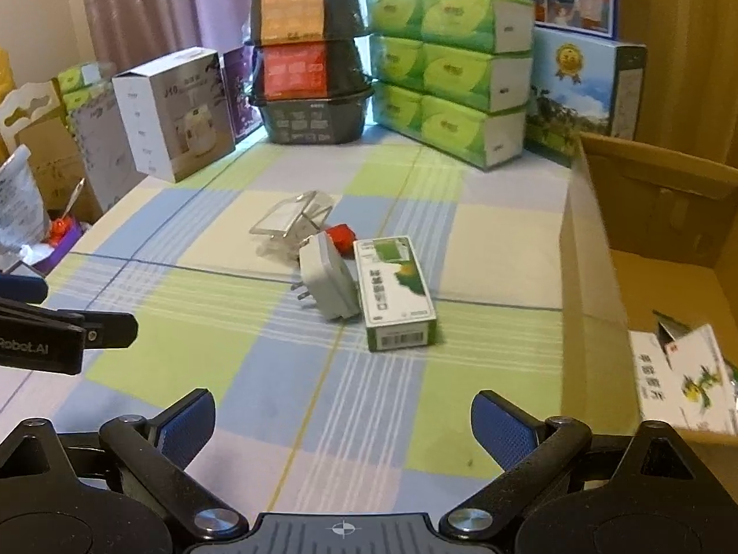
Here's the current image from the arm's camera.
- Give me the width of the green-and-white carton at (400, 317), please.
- 5.6 centimeters
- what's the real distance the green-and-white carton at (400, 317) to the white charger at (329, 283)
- 6.4 centimeters
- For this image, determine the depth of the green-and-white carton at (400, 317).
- 33.7 centimeters
